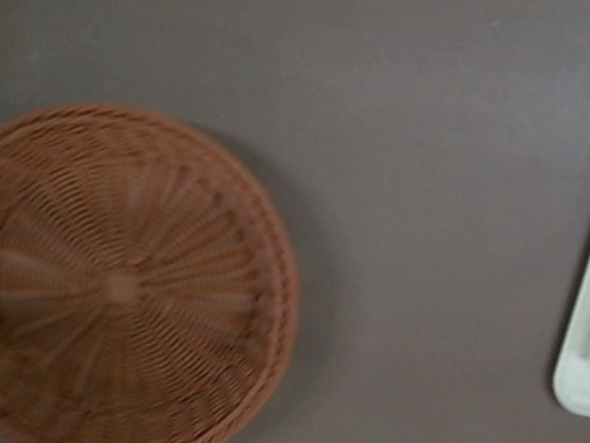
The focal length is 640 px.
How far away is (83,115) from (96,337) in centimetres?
18.6

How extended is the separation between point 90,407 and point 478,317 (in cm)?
34.1

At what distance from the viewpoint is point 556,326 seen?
0.541 meters

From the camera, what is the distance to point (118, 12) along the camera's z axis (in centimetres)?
54.1

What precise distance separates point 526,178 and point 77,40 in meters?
0.381

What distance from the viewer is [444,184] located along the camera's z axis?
1.752 feet

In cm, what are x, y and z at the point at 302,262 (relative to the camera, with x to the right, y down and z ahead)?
(0.7, 3.6, 55.3)

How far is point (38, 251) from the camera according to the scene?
55.9 cm

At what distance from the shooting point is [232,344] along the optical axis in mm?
550

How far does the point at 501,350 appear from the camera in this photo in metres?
0.548

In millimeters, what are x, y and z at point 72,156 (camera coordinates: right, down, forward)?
(-172, -50, 538)

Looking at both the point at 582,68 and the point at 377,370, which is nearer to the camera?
the point at 582,68

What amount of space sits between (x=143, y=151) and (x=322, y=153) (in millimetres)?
141

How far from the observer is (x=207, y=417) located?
21.14 inches

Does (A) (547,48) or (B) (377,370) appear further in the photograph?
(B) (377,370)

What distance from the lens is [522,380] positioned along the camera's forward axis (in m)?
0.549

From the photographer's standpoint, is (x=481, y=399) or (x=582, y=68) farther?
(x=481, y=399)

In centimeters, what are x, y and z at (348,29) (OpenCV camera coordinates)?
(4.4, -15.4, 52.6)

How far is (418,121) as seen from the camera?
529 mm

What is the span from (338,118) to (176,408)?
279 mm

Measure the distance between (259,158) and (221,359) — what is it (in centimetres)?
17.1
